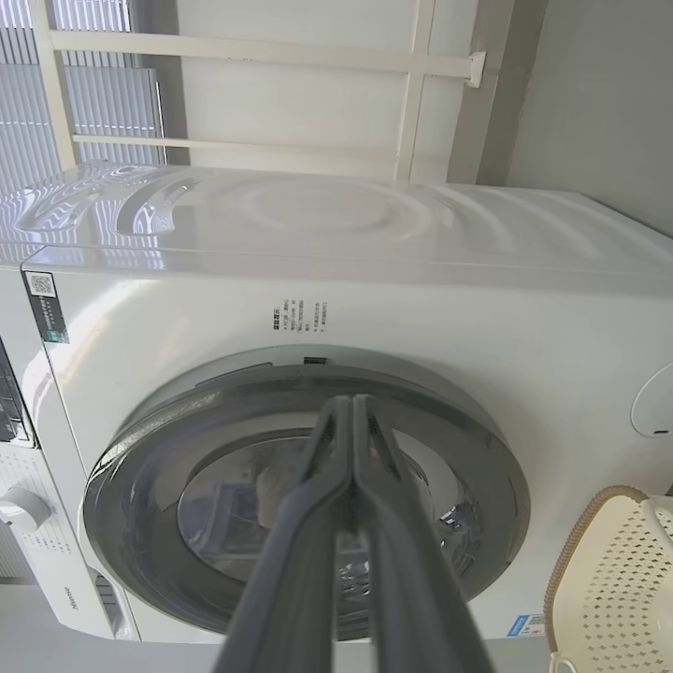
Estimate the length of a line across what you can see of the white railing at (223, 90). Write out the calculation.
True size ≈ 75.6 cm
Edge pixels: (45, 90), (422, 90)
Apparent size = 422 - 45 = 377 px
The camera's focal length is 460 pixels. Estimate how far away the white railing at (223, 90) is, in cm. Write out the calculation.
Depth = focal length · true size / apparent size = 460 · 75.6 / 377 = 92.2 cm
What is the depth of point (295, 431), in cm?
41.8
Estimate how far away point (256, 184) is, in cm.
59.1
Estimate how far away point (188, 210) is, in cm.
48.0
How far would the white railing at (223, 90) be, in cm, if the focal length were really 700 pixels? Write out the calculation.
Depth = focal length · true size / apparent size = 700 · 75.6 / 377 = 140.4 cm
